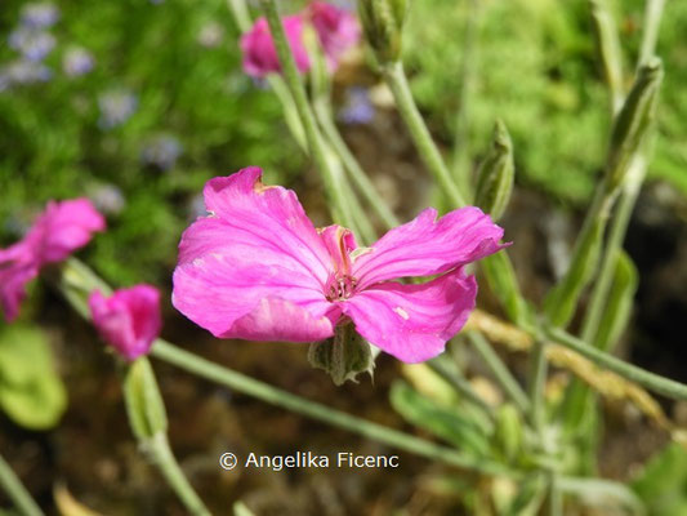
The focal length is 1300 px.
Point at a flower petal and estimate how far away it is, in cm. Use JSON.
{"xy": [429, 245], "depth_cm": 13.0}
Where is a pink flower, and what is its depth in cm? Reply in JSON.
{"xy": [325, 271], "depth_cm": 13.3}
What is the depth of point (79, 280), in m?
0.18
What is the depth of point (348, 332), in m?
0.13
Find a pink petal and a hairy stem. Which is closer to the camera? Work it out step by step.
Pink petal: pixel (254, 263), depth ≈ 12.7 cm
Hairy stem: pixel (420, 132), depth ≈ 15.7 cm
Compare the depths: 12.7 < 15.7
Answer: pink petal
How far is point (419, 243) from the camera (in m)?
0.13
